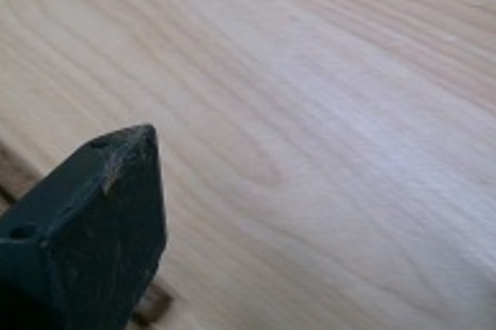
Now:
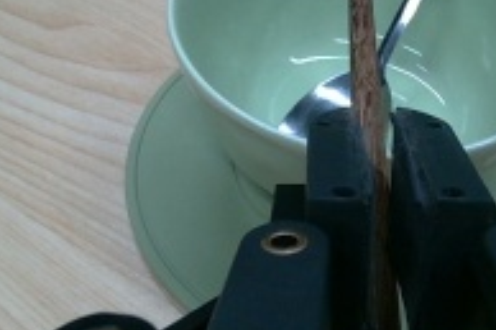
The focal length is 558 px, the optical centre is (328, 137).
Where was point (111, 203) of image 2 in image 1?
out of view
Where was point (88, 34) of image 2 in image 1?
out of view
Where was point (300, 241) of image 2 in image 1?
on the gripper
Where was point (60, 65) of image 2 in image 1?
out of view
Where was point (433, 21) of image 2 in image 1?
out of view
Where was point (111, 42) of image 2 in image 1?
out of view
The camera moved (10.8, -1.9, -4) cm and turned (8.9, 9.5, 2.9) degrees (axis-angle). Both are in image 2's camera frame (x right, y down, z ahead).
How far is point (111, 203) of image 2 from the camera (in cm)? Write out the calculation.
In image 1: out of view, so can't triangulate
Depth by eye ≈ 19.7 cm
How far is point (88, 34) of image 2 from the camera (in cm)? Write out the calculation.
In image 1: out of view, so can't triangulate
Depth by eye ≈ 25.4 cm
